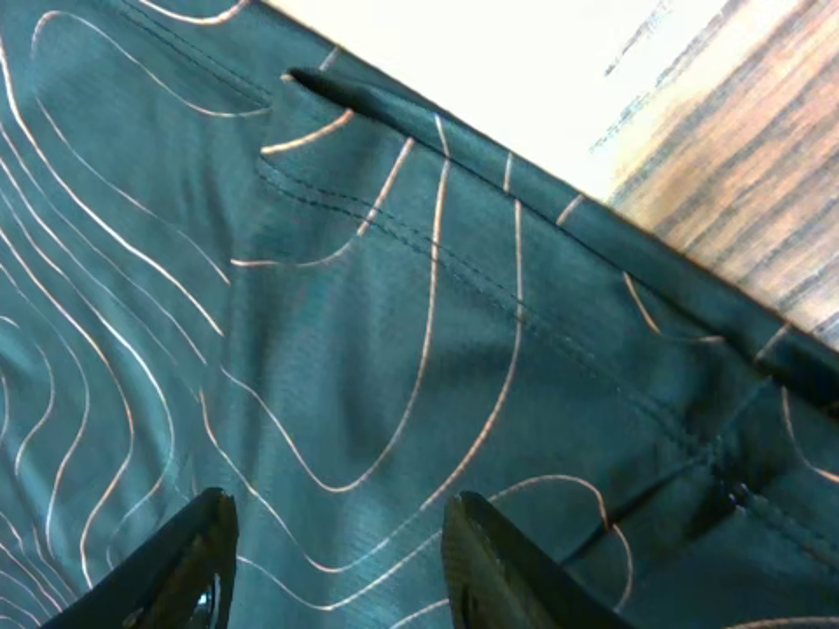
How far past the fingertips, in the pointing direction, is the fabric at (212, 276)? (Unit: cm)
approx. 6.7 centimeters
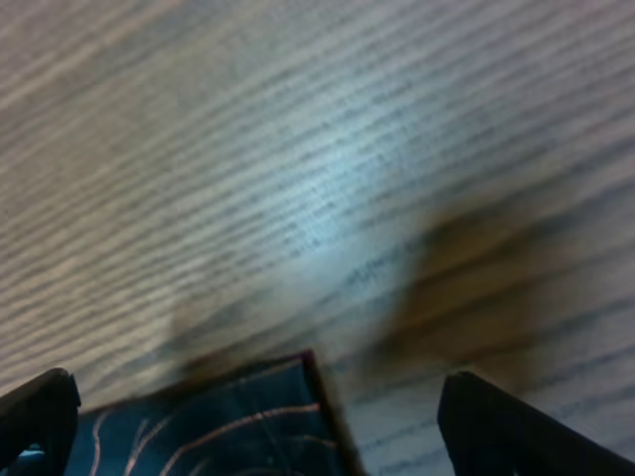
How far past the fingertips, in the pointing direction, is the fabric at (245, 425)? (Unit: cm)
approx. 1.8 centimeters
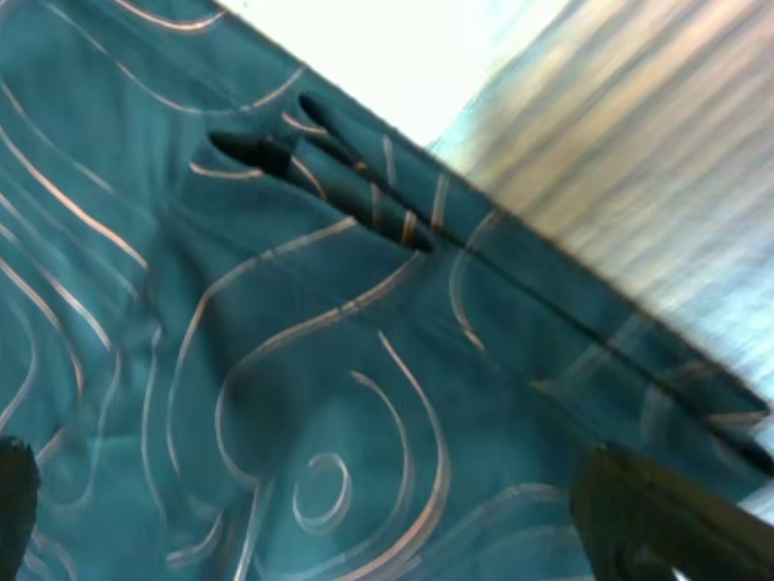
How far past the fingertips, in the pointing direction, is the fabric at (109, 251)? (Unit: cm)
approx. 8.6 centimeters
